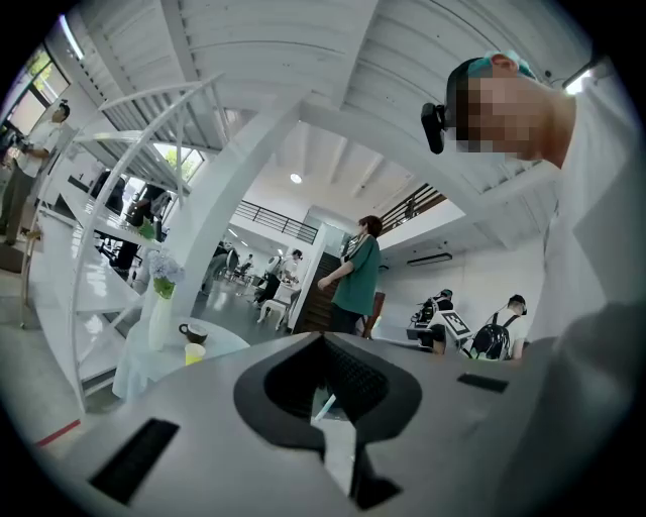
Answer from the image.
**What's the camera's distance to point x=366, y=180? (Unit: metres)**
Approx. 5.435 metres.

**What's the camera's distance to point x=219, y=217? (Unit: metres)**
Approx. 0.835 metres.

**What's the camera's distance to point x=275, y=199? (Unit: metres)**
Approx. 6.164 metres.

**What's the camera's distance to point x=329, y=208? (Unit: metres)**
Approx. 6.444 metres.

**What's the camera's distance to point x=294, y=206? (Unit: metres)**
Approx. 6.281 metres.

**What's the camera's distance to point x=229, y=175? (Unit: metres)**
Approx. 0.780 metres.

